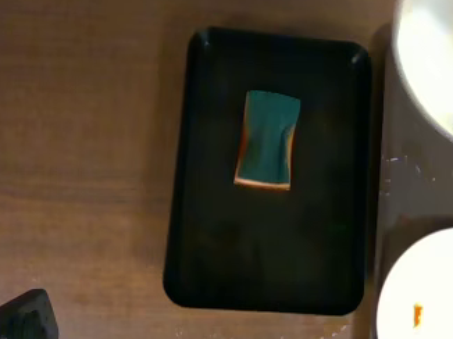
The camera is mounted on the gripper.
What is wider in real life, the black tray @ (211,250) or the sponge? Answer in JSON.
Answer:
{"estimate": "black tray"}
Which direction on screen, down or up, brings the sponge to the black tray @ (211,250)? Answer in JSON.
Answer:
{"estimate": "down"}
